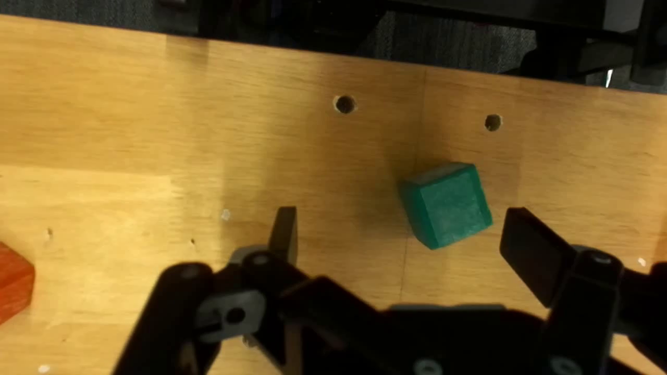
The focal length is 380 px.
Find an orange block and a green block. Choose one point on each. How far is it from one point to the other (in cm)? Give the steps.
Orange block: at (14, 284), depth ≈ 17.1 cm
Green block: at (453, 211), depth ≈ 18.3 cm
Offset across the image ≈ 20.2 cm
Depth offset = 18.3 - 17.1 = 1.2 cm
Distance = √(offset across the image² + depth offset²) = √(20.2² + 1.2²) = 20.2 cm
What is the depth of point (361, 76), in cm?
19.6
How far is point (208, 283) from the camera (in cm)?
10.2
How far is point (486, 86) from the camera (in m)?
0.20
